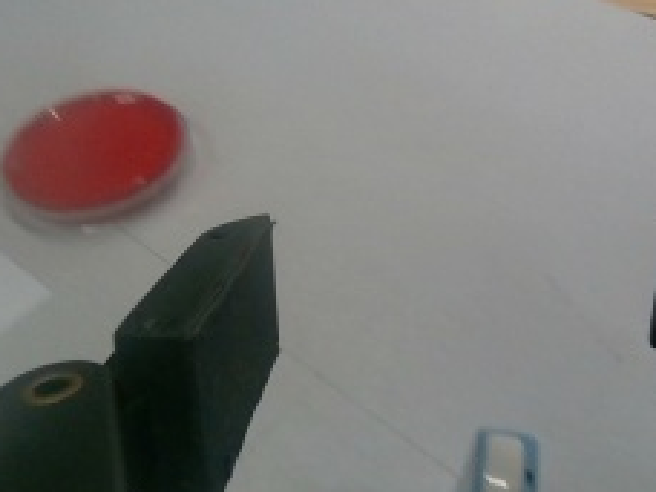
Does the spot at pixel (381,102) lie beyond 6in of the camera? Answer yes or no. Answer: yes
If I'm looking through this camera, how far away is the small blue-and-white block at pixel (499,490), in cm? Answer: Looks like 13.4cm.
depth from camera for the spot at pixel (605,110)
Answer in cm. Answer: The camera is 29.9cm from the spot at pixel (605,110).
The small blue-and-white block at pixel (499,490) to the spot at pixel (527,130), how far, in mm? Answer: Around 203mm, point to point.
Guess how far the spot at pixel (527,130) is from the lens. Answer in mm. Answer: The spot at pixel (527,130) sits about 294mm away.
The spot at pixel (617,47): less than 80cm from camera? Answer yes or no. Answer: yes
